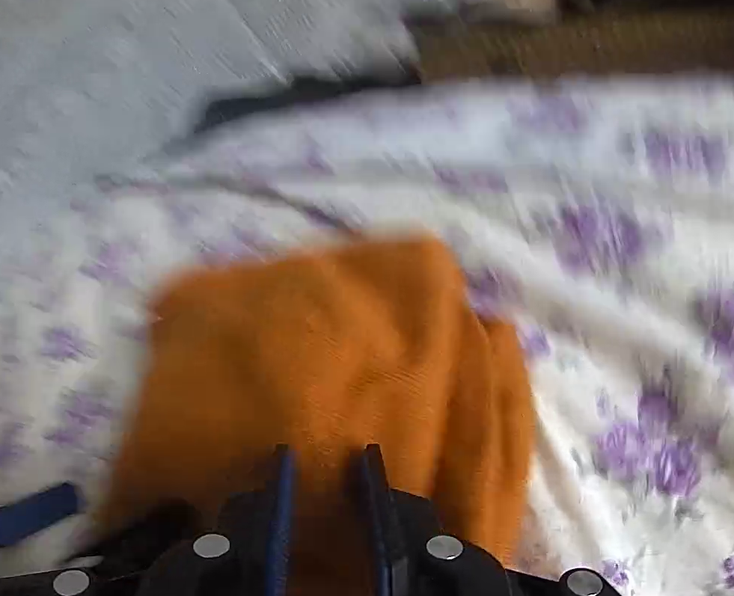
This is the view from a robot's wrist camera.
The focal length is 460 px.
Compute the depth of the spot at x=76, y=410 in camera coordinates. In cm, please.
28.2
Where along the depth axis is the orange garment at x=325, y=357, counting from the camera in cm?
15.1
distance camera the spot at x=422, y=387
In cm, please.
14.7
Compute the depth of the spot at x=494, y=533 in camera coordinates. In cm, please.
12.7
